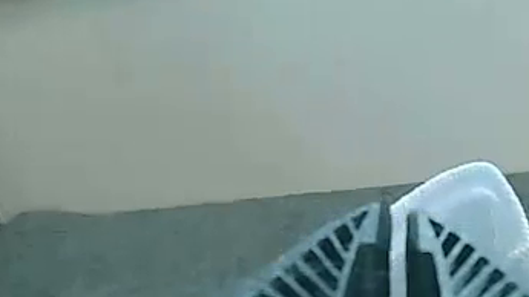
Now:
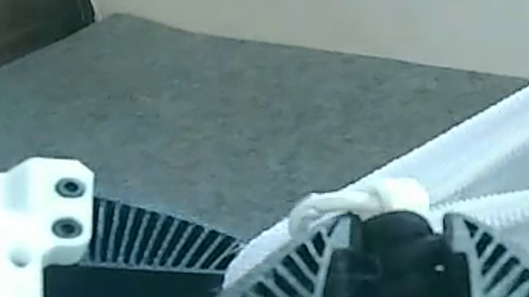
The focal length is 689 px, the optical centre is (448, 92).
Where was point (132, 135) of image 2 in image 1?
out of view
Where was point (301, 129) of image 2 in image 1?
[226, 284]
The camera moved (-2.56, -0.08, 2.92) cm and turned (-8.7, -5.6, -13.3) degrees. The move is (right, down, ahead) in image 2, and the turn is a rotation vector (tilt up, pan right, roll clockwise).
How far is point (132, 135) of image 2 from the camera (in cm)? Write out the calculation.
Same point in image 1: out of view, so can't triangulate
Depth ≈ 61.4 cm
